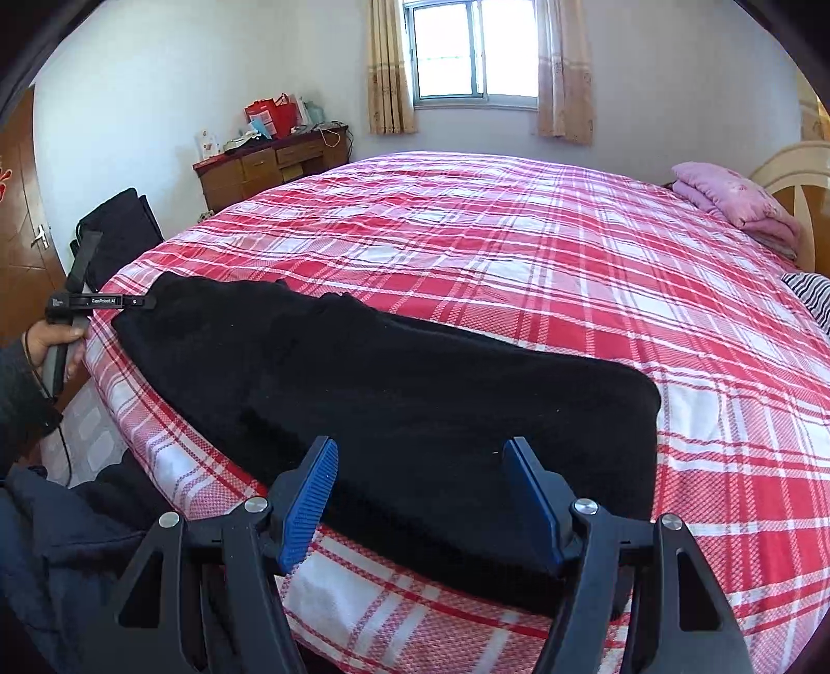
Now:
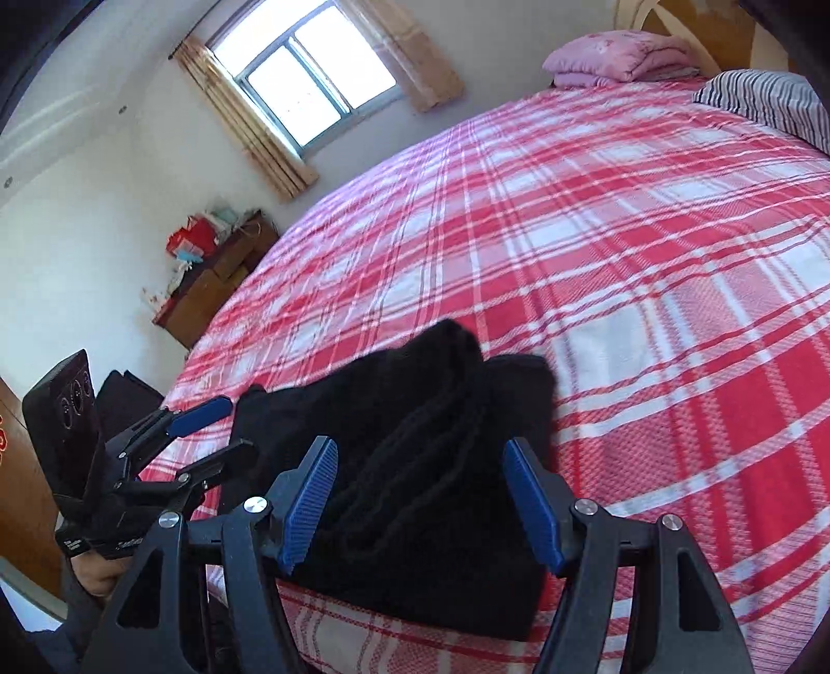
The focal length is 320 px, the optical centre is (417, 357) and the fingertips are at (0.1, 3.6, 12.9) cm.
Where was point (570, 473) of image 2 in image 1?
[658, 488]
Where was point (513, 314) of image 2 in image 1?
[620, 347]
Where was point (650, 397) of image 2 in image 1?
[715, 460]
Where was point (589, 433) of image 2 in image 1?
[673, 464]
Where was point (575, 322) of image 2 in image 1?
[674, 381]
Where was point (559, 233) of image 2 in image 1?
[659, 310]
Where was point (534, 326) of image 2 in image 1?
[638, 366]
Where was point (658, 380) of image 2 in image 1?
[721, 451]
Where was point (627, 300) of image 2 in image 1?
[712, 387]
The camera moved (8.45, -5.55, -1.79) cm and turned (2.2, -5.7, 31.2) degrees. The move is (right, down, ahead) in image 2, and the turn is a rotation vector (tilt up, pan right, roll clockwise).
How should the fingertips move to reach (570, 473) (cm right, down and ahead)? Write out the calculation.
In image 1: (658, 488)
Lens distortion: too large to triangulate
Depth by eye ~ 12.1 cm
Right of the camera ~ 6.6 cm
Down from the camera ~ 5.0 cm
Offset = (right, down, depth) - fingertips = (6.6, 5.0, 12.1) - (0.1, 3.6, 12.9) = (6.5, 1.4, -0.8) cm
Between the fingers? no
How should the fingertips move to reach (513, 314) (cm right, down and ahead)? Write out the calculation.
In image 1: (620, 347)
Lens distortion: too large to triangulate
Depth by eye ~ 21.3 cm
Right of the camera ~ 6.6 cm
Down from the camera ~ -3.0 cm
Offset = (right, down, depth) - fingertips = (6.6, -3.0, 21.3) - (0.1, 3.6, 12.9) = (6.5, -6.6, 8.4) cm
Between the fingers? no
